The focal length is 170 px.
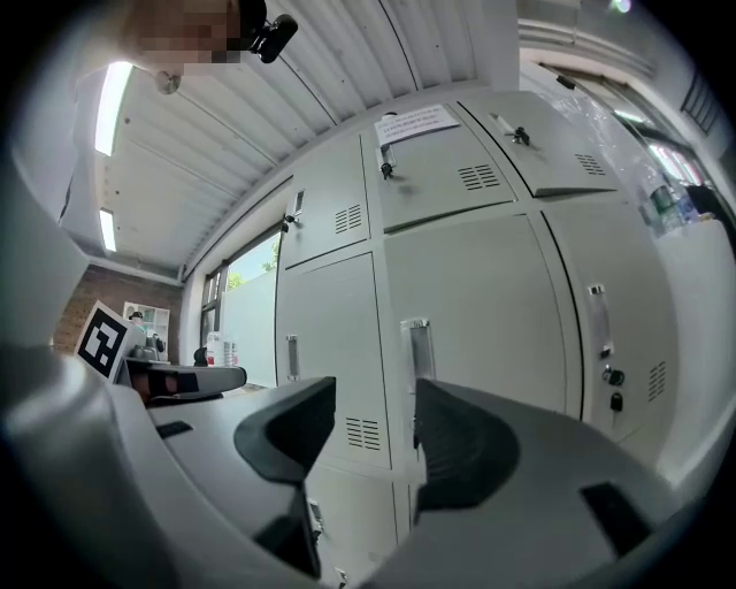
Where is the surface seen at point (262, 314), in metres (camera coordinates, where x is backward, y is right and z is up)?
(-1.721, -1.173, -0.219)

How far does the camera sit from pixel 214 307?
7.898 feet

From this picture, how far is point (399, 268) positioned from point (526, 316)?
8.31 inches

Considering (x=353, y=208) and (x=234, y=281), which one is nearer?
(x=353, y=208)

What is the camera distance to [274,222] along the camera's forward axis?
1831 millimetres

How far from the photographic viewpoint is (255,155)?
1.24 meters

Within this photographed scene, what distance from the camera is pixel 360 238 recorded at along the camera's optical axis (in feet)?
1.16

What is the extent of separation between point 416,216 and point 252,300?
218.2cm

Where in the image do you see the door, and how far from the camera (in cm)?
[496, 323], 21.5 cm

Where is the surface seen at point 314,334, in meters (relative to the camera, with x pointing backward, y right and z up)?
(-0.357, -0.118, -0.084)

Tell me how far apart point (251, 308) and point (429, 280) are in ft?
7.24

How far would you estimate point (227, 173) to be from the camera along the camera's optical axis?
1309 millimetres

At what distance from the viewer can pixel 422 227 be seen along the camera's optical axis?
29.9 centimetres

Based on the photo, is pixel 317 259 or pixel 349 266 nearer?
pixel 349 266

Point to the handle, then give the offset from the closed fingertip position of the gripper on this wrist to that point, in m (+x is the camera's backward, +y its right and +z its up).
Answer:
(418, 351), offset (-0.147, 0.080, -0.034)

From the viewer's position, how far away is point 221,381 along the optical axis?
0.485 feet

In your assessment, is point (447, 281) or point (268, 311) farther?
point (268, 311)

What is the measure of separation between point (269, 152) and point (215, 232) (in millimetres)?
1473

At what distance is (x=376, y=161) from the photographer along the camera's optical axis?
38.1cm
